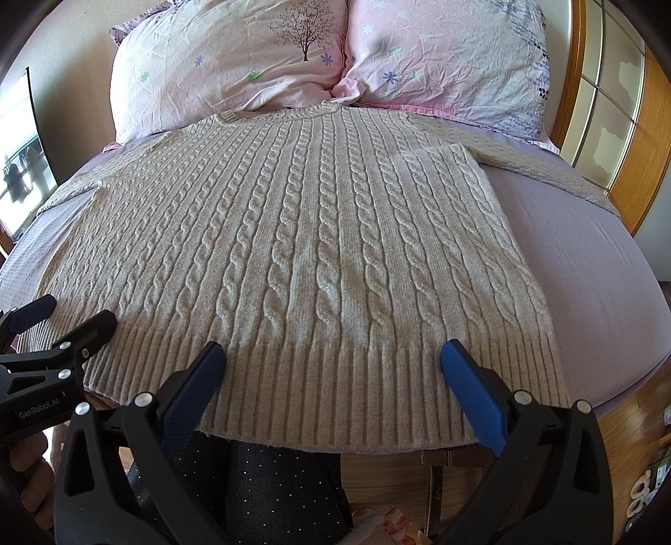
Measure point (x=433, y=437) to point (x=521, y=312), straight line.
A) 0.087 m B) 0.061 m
A) 0.087 m
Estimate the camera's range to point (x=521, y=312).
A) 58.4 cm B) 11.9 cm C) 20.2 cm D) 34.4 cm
B) 11.9 cm
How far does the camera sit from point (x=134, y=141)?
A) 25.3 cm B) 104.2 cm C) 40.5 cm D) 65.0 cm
C) 40.5 cm
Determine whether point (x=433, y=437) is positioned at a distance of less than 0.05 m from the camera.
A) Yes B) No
B) No
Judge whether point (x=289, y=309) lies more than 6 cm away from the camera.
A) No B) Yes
B) Yes
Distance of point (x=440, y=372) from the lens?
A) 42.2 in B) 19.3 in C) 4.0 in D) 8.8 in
C) 4.0 in
